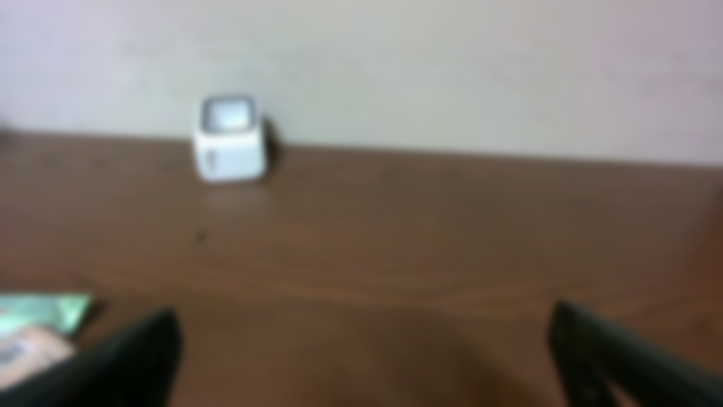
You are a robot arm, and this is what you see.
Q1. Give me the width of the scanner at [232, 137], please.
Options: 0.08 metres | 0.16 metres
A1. 0.08 metres

